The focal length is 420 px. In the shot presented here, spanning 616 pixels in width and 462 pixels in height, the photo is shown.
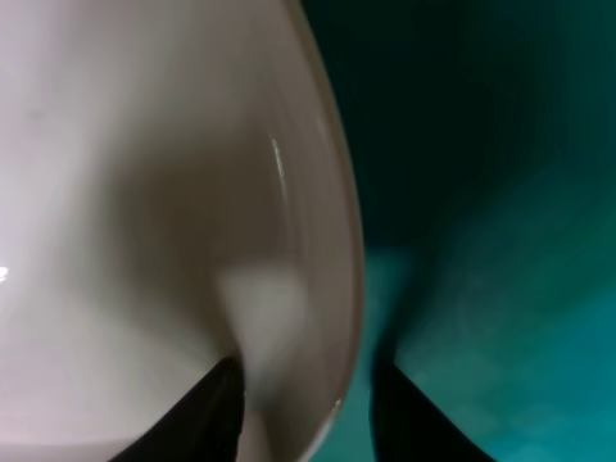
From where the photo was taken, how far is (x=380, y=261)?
8.8 centimetres

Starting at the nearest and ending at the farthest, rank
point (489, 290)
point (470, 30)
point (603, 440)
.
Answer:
point (470, 30)
point (489, 290)
point (603, 440)

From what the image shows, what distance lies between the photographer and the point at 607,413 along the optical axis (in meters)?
0.107

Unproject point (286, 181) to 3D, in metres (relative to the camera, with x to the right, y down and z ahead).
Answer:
(-0.004, -0.009, 0.080)

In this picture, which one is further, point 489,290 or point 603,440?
point 603,440

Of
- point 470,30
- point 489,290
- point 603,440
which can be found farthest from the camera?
point 603,440

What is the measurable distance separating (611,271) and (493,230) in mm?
27

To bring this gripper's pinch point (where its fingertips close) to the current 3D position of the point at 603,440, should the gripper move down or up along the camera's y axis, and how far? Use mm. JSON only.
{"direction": "down", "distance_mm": 23}

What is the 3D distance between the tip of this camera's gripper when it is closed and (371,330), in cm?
1.9

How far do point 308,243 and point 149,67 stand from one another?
0.144 feet

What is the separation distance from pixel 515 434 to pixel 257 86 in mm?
113

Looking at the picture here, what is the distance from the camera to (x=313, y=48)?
69 millimetres

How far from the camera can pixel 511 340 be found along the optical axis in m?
0.098

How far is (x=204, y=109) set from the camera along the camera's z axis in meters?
0.076

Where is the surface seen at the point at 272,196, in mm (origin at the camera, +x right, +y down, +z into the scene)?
(-7, -7, 82)

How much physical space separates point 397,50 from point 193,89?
0.036 metres

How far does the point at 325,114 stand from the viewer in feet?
0.241

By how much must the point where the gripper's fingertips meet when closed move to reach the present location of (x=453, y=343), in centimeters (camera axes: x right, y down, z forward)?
(3.5, -0.7, 0.4)

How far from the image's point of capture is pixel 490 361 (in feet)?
0.333

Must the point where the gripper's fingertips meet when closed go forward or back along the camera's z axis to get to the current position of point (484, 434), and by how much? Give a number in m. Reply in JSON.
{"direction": "forward", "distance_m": 0.020}

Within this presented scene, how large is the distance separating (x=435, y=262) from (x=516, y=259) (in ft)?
0.054

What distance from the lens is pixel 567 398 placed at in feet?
0.346

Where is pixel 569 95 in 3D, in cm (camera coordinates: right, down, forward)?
(4.4, -2.3, 7.0)

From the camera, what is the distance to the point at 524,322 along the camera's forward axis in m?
0.095

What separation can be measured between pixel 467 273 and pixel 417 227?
1.6cm

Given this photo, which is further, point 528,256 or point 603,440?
point 603,440
